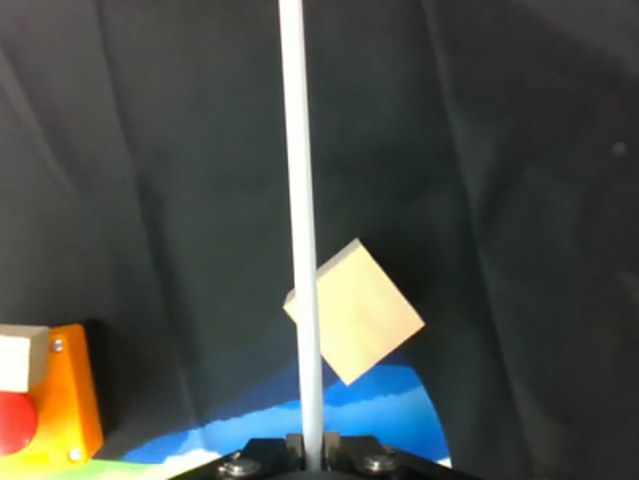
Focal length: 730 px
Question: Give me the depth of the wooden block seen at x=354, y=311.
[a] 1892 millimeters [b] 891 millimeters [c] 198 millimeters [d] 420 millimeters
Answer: [d] 420 millimeters

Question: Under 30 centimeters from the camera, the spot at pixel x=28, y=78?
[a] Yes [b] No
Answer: [b] No

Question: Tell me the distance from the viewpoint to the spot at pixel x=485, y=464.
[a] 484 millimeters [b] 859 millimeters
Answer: [a] 484 millimeters

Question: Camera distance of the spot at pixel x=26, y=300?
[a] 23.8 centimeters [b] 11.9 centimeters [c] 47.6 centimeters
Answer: [c] 47.6 centimeters

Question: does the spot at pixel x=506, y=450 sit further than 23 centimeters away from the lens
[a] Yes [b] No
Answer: [a] Yes

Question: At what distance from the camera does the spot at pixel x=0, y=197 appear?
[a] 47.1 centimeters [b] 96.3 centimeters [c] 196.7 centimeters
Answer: [a] 47.1 centimeters

